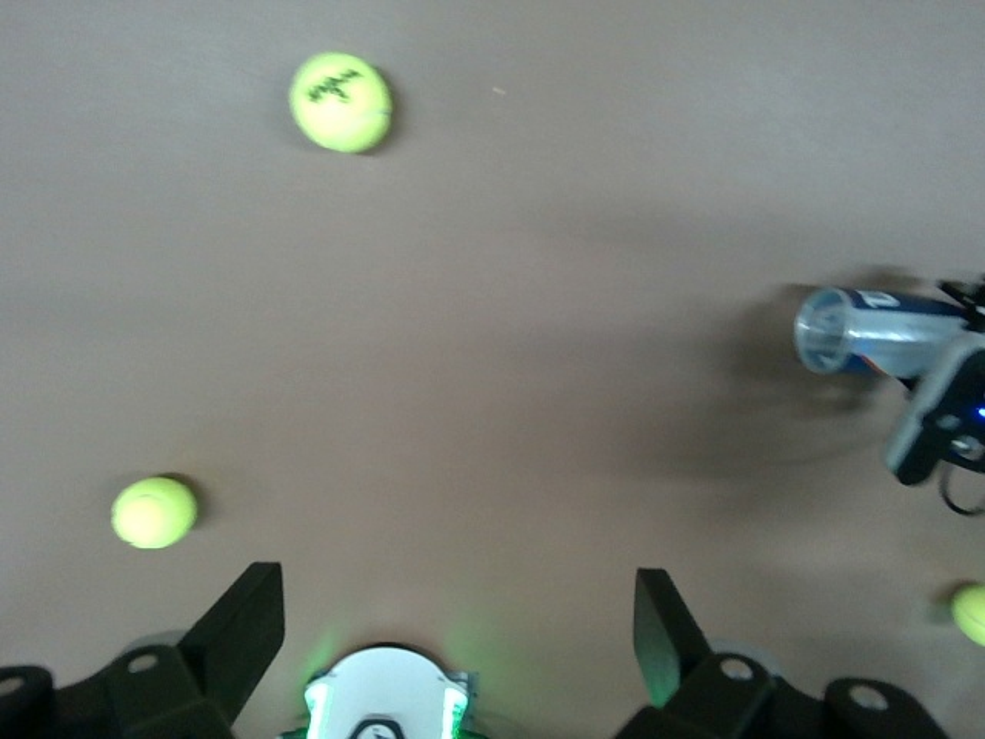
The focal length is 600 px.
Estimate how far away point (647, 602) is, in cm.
13.6
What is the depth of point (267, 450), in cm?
59.0
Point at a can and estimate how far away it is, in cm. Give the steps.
Pixel: (870, 331)
Edges: (876, 373), (881, 292)
Apparent size = √((881 - 876)² + (373 - 292)²) = 81 px
True size ≈ 6.6 cm
Depth = focal length · true size / apparent size = 600 · 6.6 / 81 = 48.9 cm
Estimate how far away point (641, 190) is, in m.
0.516
